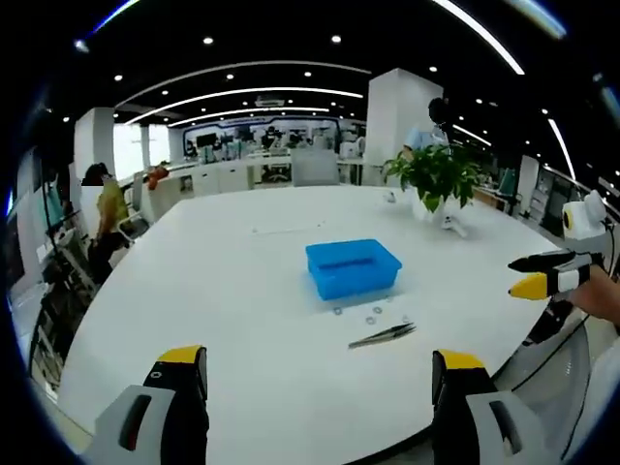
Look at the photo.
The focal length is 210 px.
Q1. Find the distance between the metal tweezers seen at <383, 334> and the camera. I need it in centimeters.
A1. 29.8 cm

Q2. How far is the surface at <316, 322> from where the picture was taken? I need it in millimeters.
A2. 320 mm

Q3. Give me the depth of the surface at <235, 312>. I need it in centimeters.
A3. 32.6 cm

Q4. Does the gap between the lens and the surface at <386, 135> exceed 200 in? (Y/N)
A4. N

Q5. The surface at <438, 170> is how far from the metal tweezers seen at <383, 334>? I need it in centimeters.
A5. 58.3 cm

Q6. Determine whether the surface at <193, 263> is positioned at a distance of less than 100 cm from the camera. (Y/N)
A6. Y

